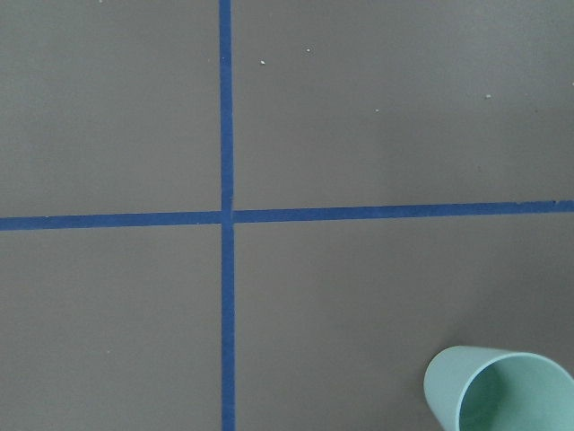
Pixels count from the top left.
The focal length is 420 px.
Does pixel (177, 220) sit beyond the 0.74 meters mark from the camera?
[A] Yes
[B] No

B

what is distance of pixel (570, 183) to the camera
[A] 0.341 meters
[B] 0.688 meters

A

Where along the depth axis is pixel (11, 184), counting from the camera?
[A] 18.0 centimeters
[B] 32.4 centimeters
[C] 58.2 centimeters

B

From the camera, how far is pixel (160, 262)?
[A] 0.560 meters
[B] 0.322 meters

B

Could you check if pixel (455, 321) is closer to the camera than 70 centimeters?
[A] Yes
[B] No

A

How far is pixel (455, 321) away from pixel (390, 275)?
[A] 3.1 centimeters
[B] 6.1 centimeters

B

